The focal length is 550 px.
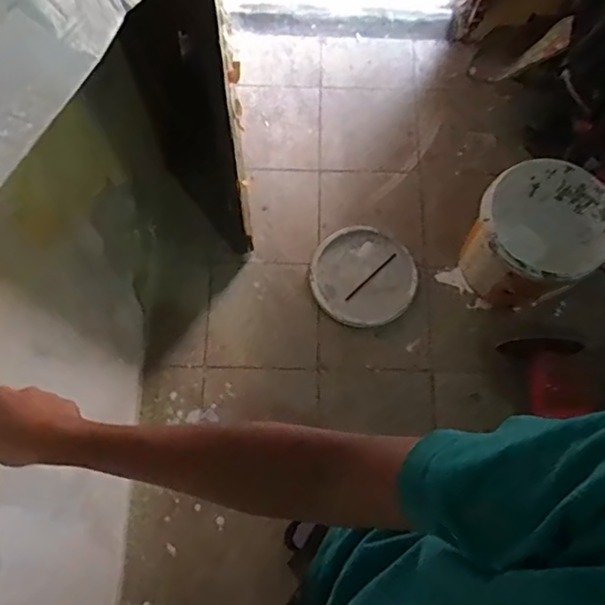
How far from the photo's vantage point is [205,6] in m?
0.78

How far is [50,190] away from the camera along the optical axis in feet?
3.03

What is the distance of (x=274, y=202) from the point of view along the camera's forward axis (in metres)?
1.62

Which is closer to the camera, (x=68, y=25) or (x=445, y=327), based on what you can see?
(x=68, y=25)

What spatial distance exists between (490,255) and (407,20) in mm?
1067

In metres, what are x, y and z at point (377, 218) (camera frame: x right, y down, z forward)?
(0.231, -0.259, 1.694)

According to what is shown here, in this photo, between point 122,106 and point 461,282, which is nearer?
point 122,106

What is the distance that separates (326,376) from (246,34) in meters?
1.10

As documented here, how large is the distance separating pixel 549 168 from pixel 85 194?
1.06 metres

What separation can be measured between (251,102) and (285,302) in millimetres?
669

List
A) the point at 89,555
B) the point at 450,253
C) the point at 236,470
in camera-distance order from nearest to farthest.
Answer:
1. the point at 236,470
2. the point at 89,555
3. the point at 450,253

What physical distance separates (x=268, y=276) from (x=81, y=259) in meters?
0.64

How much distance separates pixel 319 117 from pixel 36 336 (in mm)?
1199

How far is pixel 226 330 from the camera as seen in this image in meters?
1.51

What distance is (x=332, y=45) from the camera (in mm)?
1758

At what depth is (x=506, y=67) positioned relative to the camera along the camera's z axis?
65.30 inches

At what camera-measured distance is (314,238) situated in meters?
1.57

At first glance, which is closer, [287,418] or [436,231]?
[287,418]

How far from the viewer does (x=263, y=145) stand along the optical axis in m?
1.71

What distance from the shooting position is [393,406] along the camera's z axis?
1451 mm

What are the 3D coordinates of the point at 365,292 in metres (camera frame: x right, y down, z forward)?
(0.180, -0.029, 1.556)

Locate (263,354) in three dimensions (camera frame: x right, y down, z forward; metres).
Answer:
(-0.109, 0.143, 1.510)

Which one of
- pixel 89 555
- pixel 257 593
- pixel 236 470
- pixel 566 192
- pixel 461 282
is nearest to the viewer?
pixel 236 470
